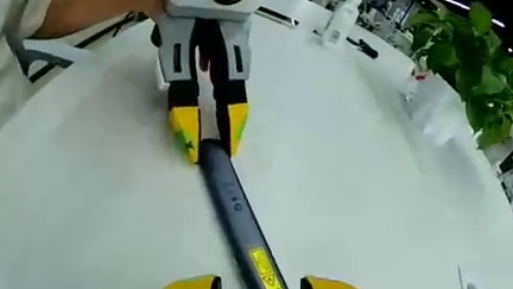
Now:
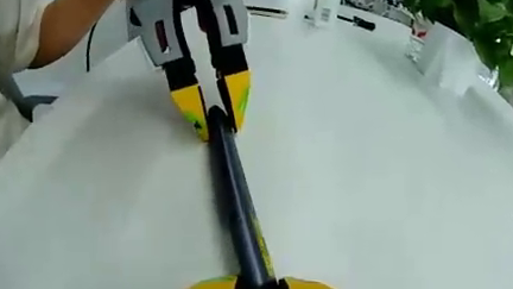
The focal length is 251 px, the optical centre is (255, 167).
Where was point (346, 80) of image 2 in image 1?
[339, 111]
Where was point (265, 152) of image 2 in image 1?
[258, 174]
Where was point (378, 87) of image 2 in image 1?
[366, 124]
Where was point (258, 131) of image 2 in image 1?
[254, 151]
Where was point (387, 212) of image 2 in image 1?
[350, 247]
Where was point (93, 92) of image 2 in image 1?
[101, 70]
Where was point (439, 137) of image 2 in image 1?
[410, 184]
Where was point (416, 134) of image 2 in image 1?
[390, 179]
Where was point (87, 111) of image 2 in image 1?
[94, 91]
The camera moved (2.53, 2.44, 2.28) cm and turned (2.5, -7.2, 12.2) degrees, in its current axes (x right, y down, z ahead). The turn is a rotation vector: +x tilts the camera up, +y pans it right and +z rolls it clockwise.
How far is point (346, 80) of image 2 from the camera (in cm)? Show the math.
In image 1: (339, 111)
Lens distortion: too large to triangulate
Depth by eye ~ 33.0 cm
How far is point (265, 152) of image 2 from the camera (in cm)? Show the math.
In image 1: (258, 174)
Lens distortion: small
Corrected for the turn = (258, 174) rotated by (-2.5, 7.2, -12.2) degrees = (292, 181)
Parallax in y = 181 - 152 = 29 px
Pixels from centre = 181 - 167 = 14 px
Depth = (focal length * move down - pixels from centre * move ahead) / parallax = (251 * 2.44 - 14 * 2.28) / 29 = (612.44 - 31.92) / 29 = 580.52 / 29 = 20.0 cm
